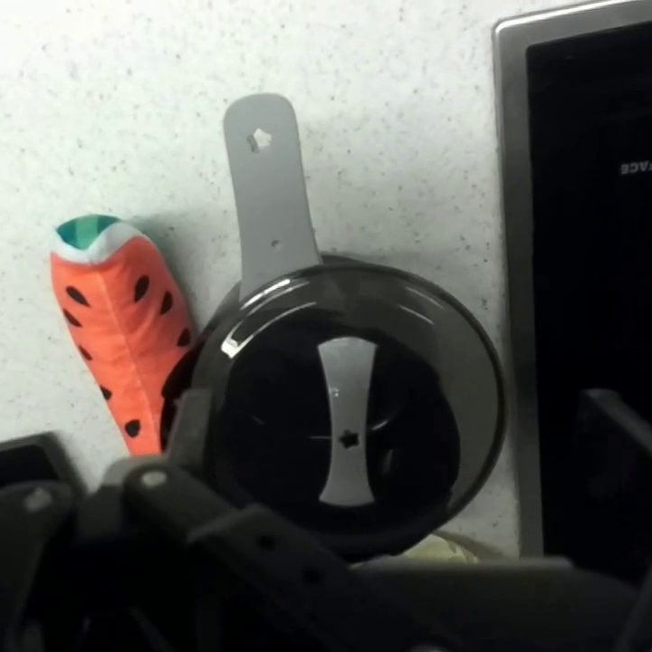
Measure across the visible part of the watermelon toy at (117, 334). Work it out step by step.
Actual span: about 4.9 cm
Edges: (80, 354), (185, 299)
Span in pixels = sqrt((185 - 80)^2 + (354 - 299)^2) = 119 px
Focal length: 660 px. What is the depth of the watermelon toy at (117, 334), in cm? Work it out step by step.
Depth = focal length * actual span / span in pixels = 660 * 4.9 / 119 = 27.2 cm
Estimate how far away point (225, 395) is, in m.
0.22
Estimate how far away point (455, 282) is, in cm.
28.9
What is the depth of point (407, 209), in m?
0.28
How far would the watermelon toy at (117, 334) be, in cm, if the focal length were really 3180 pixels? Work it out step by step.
Depth = focal length * actual span / span in pixels = 3180 * 4.9 / 119 = 130.9 cm
